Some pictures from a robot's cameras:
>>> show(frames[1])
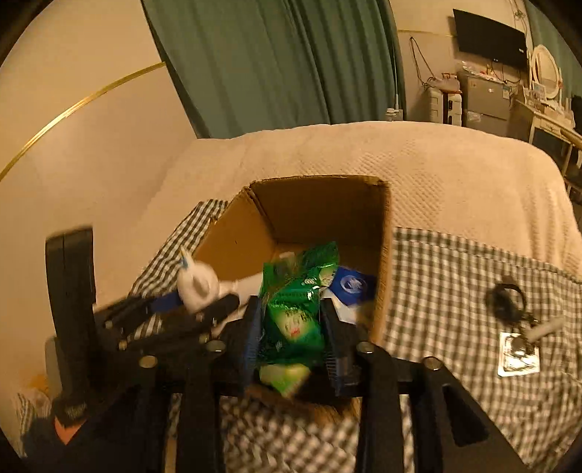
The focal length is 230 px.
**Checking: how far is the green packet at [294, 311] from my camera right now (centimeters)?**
10.9 centimetres

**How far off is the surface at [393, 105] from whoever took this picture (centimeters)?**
173.4 centimetres

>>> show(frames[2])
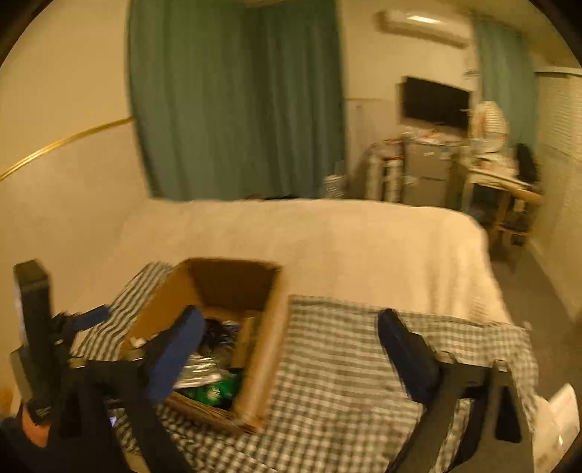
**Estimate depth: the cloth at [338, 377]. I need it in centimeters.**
34.8 centimetres

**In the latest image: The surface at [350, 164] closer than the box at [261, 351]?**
no

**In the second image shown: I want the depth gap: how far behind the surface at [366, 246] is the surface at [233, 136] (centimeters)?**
118.4 centimetres

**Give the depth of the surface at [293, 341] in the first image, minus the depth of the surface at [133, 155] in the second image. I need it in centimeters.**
-75.6 centimetres

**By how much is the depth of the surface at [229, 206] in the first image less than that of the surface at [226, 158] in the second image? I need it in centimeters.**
136.2 centimetres

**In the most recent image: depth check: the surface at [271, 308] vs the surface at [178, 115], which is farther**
the surface at [178, 115]

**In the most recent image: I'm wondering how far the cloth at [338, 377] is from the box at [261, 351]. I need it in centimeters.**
17.7 centimetres

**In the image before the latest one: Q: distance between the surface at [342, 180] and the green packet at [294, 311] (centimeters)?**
21.5 centimetres

